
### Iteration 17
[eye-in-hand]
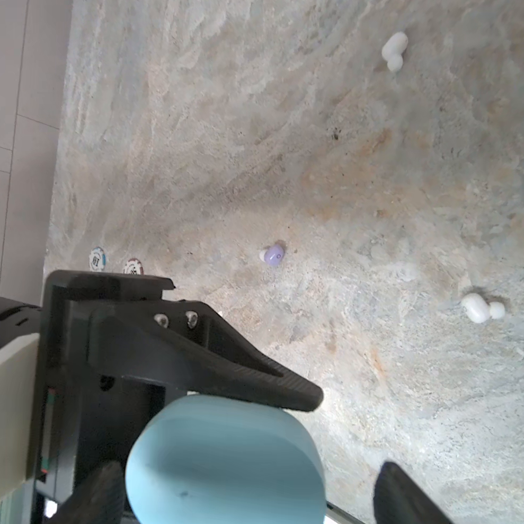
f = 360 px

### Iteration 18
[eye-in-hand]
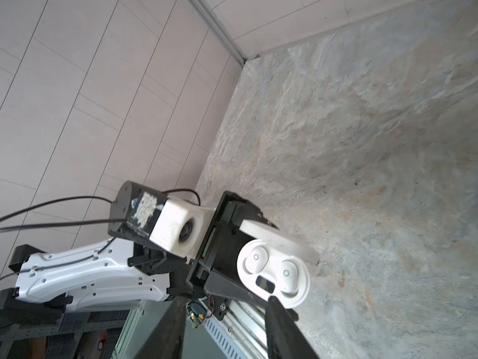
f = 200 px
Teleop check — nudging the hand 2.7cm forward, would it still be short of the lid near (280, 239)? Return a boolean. True
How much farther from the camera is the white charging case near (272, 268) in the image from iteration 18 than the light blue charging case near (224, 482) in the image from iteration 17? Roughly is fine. 6cm
